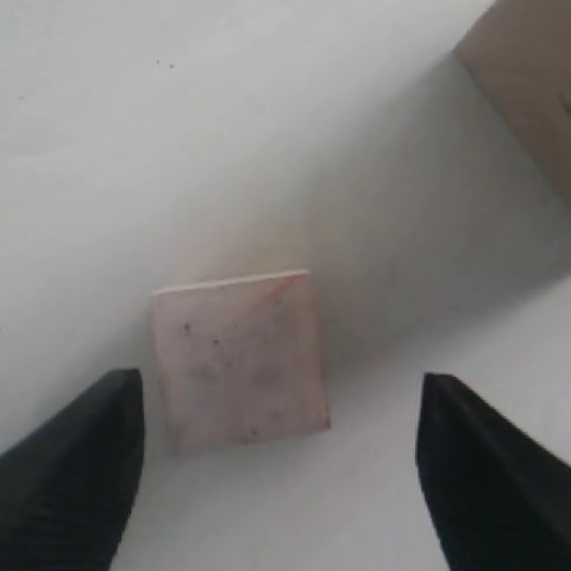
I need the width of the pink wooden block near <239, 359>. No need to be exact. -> Roughly 4 cm.
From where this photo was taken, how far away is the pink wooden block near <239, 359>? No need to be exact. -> Roughly 14 cm.
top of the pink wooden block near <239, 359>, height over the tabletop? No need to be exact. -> Roughly 4 cm.
